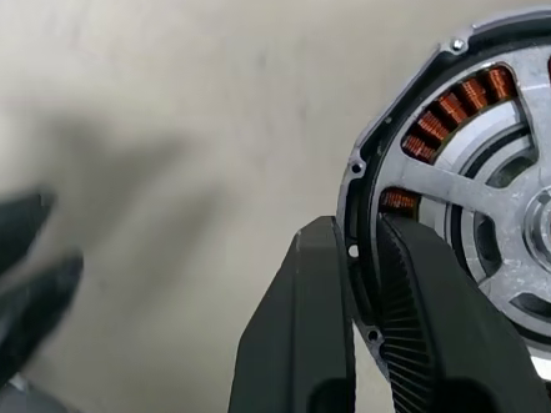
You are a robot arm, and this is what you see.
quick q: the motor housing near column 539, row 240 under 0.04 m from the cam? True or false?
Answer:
False
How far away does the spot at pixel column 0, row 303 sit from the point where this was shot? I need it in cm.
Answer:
13.8 cm
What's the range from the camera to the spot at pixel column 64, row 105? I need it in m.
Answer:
0.220 m
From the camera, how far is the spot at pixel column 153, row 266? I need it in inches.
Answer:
7.7 in
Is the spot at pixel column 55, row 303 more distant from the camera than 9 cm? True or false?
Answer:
True
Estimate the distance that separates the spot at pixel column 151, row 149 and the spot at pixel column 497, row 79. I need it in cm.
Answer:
13.9 cm
